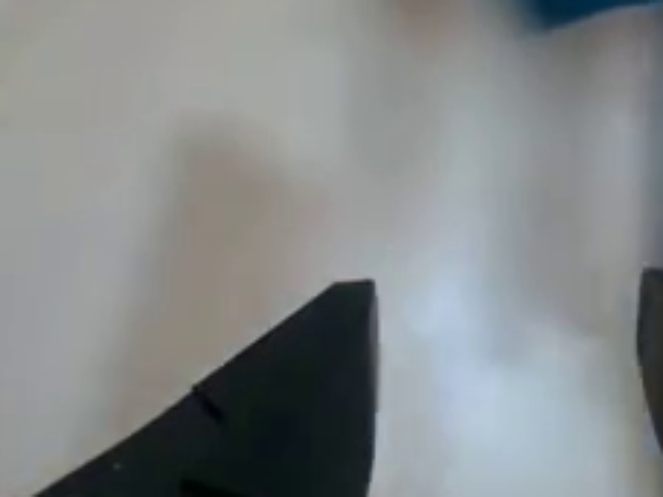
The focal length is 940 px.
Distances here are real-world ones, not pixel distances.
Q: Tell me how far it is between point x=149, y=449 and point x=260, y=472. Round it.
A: 0.01 m
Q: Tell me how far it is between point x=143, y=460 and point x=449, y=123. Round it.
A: 0.24 m
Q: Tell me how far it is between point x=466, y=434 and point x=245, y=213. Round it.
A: 0.10 m
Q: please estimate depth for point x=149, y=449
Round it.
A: 0.07 m
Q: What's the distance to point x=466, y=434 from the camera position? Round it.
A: 0.27 m
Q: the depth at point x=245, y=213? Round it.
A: 0.22 m
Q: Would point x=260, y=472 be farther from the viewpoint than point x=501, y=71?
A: no
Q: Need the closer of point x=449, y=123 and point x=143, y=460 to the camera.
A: point x=143, y=460
